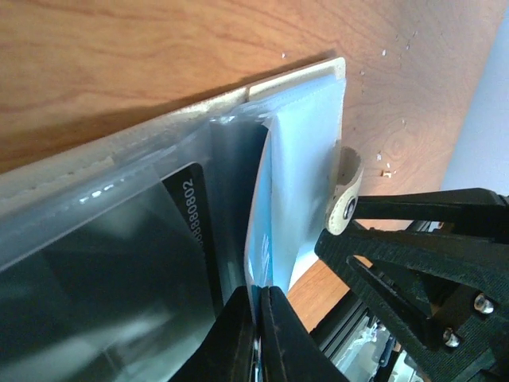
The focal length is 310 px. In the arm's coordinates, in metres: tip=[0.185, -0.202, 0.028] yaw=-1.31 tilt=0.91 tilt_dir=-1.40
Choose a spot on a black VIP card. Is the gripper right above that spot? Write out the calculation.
Black VIP card: at (184, 185)
Spot straight below the gripper: (222, 284)
Offset right in the image: about -0.009 m
Offset up in the image: about 0.041 m
Image right, in the arm's axes = (cos(yaw), sin(yaw)) = (cos(-1.31), sin(-1.31)) = (0.258, -0.966)
Image up, in the arm's axes = (-sin(yaw), cos(yaw)) = (0.966, 0.258)
Move = offset right * image right + offset up * image up = -0.009 * (0.258, -0.966) + 0.041 * (0.966, 0.258) = (0.037, 0.019) m
Goal = tip + move = (0.185, -0.202) + (0.037, 0.019) = (0.222, -0.183) m
Distance to move = sqrt(0.037^2 + 0.019^2) = 0.042 m
Lined up (within 0.02 m)? 0.042 >= 0.02, so no
